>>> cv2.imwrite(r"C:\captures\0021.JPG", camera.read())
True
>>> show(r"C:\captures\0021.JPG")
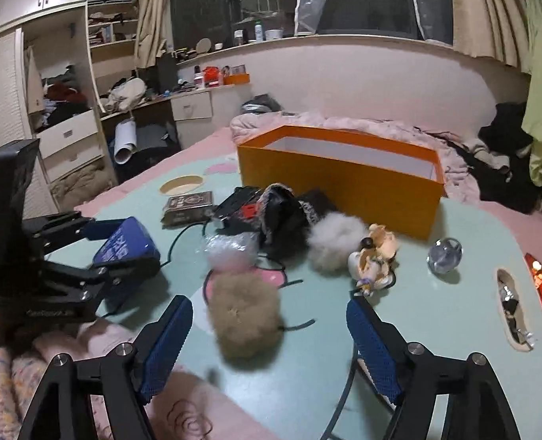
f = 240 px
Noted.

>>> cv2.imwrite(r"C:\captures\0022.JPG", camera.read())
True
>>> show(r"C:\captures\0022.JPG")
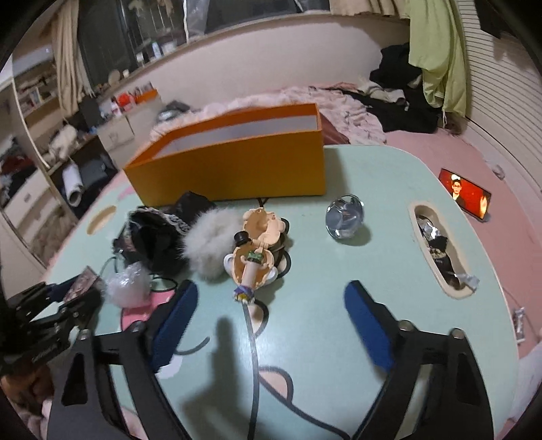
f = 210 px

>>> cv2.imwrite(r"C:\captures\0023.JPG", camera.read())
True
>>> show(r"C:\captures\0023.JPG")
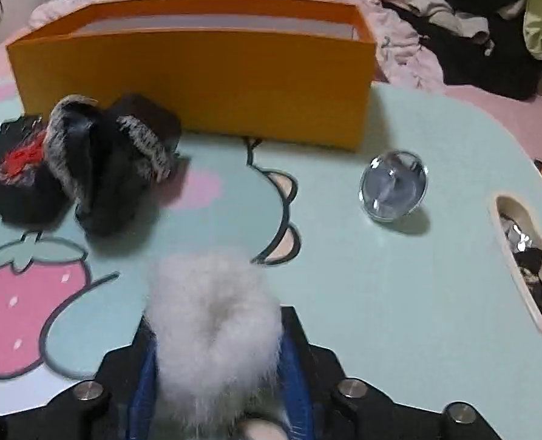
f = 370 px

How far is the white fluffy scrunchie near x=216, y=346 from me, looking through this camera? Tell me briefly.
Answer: Depth: 98 mm.
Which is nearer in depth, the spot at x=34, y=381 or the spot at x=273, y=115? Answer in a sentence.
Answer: The spot at x=34, y=381 sits closer.
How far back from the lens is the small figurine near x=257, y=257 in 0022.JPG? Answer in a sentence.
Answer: It's 130 mm away.
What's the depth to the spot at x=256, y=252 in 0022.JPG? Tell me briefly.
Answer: 135 mm.
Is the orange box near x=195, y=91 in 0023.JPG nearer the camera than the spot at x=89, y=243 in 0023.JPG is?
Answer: No.
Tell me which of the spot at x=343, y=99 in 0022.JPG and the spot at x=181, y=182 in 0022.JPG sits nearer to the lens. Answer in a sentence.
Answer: The closer one is the spot at x=181, y=182 in 0022.JPG.
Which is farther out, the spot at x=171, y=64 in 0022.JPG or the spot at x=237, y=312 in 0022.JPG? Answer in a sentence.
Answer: It would be the spot at x=171, y=64 in 0022.JPG.
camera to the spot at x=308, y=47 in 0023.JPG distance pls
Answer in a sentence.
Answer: The spot at x=308, y=47 in 0023.JPG sits about 173 mm away.
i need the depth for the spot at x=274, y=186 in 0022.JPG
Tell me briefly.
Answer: Roughly 197 mm.
